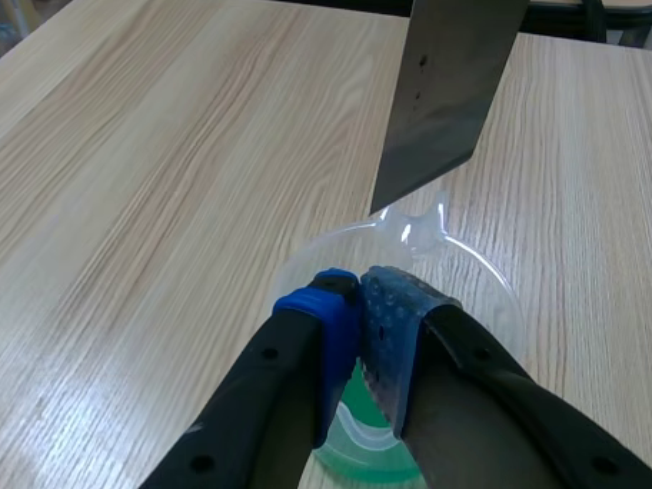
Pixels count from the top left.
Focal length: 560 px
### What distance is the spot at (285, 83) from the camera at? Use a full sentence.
The range from the camera to the spot at (285, 83) is 0.476 meters.

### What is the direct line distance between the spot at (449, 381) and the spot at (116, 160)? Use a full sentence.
The 3D distance between the spot at (449, 381) and the spot at (116, 160) comes to 0.364 meters.

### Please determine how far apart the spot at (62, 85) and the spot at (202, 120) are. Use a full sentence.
The estimated distance from the spot at (202, 120) to the spot at (62, 85) is 0.136 meters.

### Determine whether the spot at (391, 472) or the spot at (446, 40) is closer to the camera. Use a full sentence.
Measured from the camera, the closer of the spot at (391, 472) and the spot at (446, 40) is the spot at (446, 40).

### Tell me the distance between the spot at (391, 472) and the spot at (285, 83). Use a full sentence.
The spot at (285, 83) lies at a distance from the spot at (391, 472) of about 0.338 meters.

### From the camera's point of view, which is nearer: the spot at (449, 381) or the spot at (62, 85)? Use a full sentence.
Depth-wise, of the spot at (449, 381) and the spot at (62, 85), the nearer is the spot at (449, 381).

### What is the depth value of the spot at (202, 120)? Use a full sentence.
The spot at (202, 120) lies at roughly 0.439 meters from the camera.

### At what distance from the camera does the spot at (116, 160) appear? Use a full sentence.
In camera coordinates, the spot at (116, 160) has a depth of 0.404 meters.

